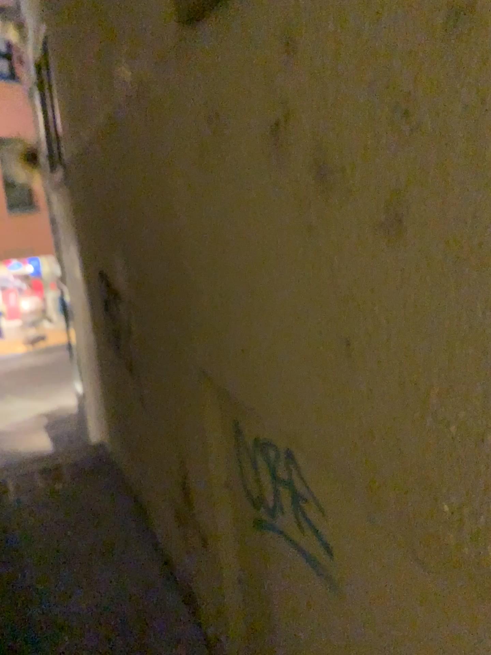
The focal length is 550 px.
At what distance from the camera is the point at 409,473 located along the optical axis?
1034 millimetres

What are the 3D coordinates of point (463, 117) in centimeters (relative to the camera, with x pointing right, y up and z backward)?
(30, 28, -77)

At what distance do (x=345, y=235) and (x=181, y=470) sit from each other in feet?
6.95

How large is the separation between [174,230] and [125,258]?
1.10m

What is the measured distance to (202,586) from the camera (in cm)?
281

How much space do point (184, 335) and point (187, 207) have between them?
578mm

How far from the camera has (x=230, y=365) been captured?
186 centimetres

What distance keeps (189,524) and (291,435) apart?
65.8 inches

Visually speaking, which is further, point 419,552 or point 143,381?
point 143,381

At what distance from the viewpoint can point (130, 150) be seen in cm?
255

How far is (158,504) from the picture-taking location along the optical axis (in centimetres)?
354

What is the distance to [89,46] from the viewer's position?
3.12 meters

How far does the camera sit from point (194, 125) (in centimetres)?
176

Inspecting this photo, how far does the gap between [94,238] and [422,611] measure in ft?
12.0

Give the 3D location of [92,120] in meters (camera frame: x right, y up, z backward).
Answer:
(-0.93, 1.22, -3.37)

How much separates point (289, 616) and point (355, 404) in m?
1.19

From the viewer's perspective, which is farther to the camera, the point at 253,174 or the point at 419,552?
the point at 253,174

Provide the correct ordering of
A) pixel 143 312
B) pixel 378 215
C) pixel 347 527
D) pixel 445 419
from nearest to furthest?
pixel 445 419 < pixel 378 215 < pixel 347 527 < pixel 143 312

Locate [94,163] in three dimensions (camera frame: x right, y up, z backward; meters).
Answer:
(-0.98, 1.02, -3.61)

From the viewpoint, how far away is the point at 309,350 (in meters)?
1.31

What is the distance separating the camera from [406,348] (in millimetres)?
979

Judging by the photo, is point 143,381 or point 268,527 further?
point 143,381

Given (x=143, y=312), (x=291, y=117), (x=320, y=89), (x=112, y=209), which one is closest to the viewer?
(x=320, y=89)
